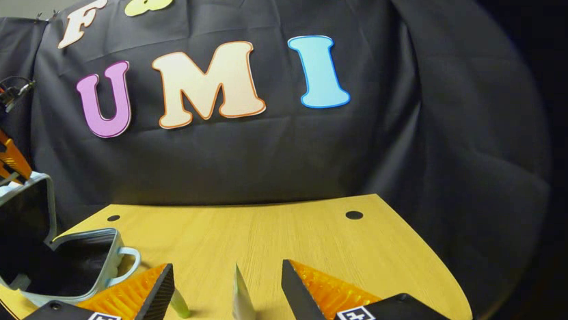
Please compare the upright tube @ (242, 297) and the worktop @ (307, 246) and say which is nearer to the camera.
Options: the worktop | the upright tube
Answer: the upright tube
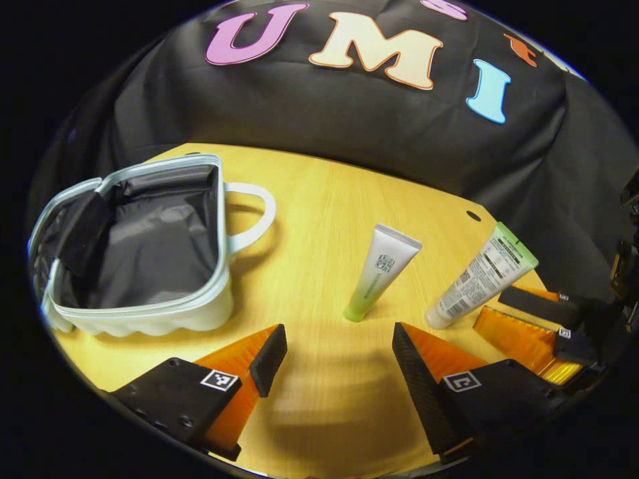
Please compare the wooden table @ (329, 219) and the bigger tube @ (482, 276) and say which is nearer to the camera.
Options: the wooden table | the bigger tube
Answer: the bigger tube
